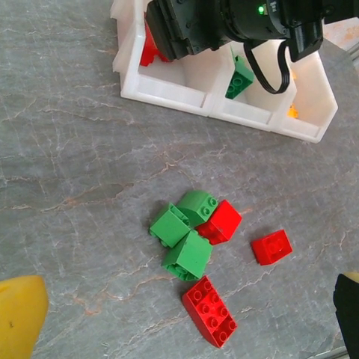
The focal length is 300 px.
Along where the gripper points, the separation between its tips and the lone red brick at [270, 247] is 229 mm.
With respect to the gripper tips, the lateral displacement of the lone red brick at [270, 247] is 104 mm to the right.
